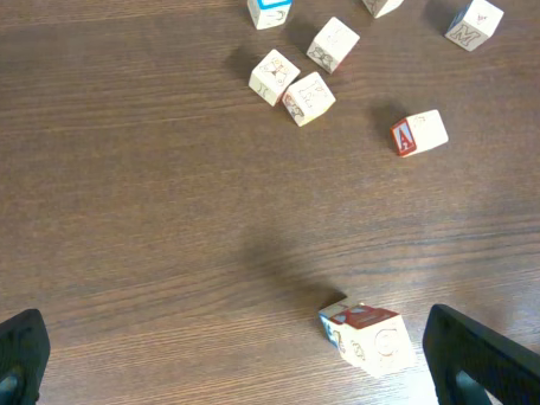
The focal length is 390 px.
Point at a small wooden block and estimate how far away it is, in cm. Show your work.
Position in the image: (476, 21)
Edges: (458, 14), (491, 35)
Apparent size = √((491 − 458)² + (35 − 14)²) = 39 px
Real size ≈ 3.6 cm
Depth = focal length × real size ÷ apparent size = 390 × 3.6 ÷ 39 = 36.0 cm
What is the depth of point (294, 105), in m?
0.34
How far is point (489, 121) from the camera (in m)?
0.37
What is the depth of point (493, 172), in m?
0.36
